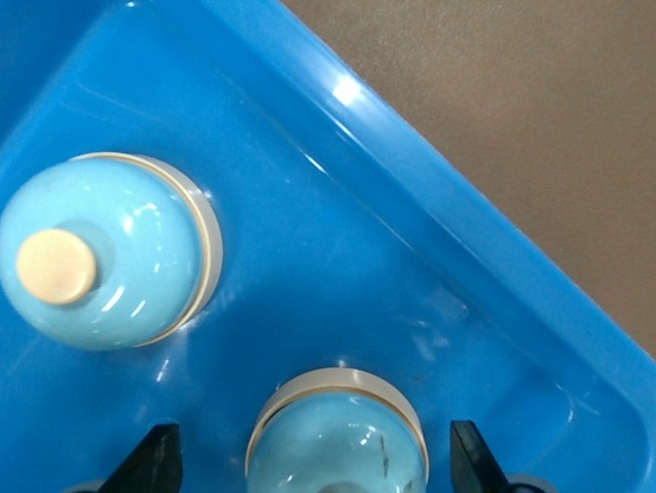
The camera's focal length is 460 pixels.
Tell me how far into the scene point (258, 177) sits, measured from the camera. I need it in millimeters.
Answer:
161
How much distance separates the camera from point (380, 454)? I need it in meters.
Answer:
0.139
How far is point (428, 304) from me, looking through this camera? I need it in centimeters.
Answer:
16.3
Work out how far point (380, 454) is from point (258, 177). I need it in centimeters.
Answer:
9.9
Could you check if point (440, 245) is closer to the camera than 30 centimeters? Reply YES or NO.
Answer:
YES.
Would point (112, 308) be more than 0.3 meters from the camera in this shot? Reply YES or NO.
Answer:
NO.
